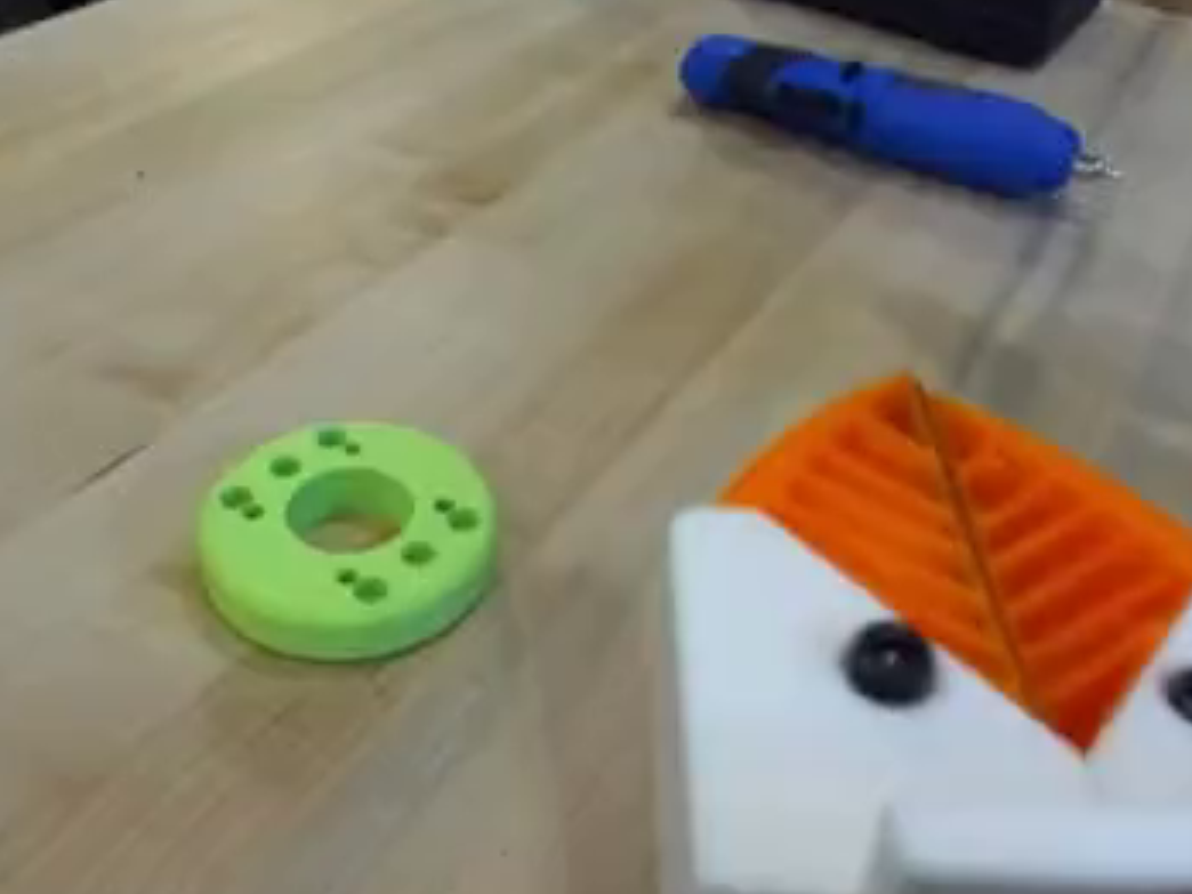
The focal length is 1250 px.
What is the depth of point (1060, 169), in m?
0.599
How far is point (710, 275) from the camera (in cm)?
54.1
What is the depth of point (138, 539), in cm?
38.8
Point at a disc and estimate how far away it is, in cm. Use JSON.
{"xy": [347, 539], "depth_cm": 39.4}
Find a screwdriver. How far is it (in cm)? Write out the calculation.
Position in the image: (888, 111)
Endpoints: (679, 65), (1078, 165)
Apparent size = sqrt((1078 - 679)^2 + (165 - 65)^2) = 411 px
Actual size: about 20.8 cm
Distance = focal length * actual size / apparent size = 1250 * 20.8 / 411 = 63.3 cm
